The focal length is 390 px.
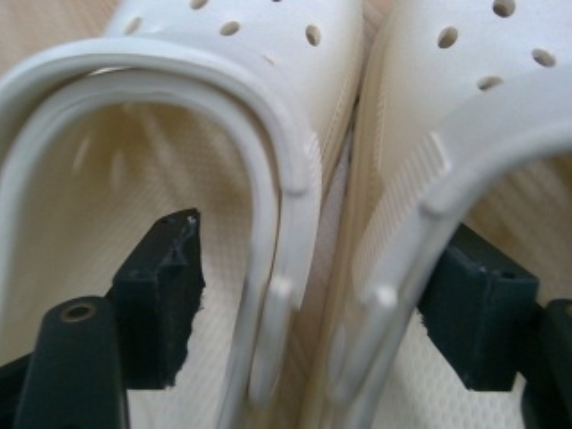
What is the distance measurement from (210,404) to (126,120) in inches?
4.59

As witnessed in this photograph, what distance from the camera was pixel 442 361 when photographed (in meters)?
0.152

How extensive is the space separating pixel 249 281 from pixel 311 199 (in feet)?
0.078

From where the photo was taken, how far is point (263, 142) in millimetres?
73

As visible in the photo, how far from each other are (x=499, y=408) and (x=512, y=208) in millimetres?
78

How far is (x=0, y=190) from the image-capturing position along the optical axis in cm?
9.1

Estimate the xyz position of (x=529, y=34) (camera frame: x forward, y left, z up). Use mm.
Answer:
(97, -60, 44)

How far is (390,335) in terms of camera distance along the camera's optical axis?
3.49 inches

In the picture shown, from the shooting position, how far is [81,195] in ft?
0.453

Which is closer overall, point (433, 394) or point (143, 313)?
point (143, 313)

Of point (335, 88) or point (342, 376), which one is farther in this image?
point (335, 88)

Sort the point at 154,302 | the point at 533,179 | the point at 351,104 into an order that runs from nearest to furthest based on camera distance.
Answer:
the point at 154,302 < the point at 351,104 < the point at 533,179

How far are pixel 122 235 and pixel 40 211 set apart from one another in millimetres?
40

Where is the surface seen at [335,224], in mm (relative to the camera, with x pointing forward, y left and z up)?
(168, -21, -4)

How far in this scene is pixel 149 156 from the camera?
0.163m

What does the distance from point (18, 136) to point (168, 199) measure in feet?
0.262

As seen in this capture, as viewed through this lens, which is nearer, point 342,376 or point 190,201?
point 342,376

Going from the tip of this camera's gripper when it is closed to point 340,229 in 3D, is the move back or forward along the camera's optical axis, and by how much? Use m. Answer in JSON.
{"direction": "forward", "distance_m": 0.050}

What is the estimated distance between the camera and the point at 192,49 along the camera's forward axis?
69mm

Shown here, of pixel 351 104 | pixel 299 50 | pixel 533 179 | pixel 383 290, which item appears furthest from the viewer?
pixel 533 179

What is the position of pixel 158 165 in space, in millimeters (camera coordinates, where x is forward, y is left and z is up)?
(165, 55, 21)

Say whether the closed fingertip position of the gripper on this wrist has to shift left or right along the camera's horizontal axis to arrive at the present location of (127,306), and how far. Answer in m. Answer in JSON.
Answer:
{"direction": "left", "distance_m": 0.032}

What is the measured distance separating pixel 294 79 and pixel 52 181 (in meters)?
0.075

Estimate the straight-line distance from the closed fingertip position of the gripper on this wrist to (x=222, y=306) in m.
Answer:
0.063

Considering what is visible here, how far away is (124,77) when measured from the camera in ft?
0.249

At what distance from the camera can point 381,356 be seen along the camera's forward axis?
0.095 m

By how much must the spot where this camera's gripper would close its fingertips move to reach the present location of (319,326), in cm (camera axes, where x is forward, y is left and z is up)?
(4.5, -0.9, -3.9)
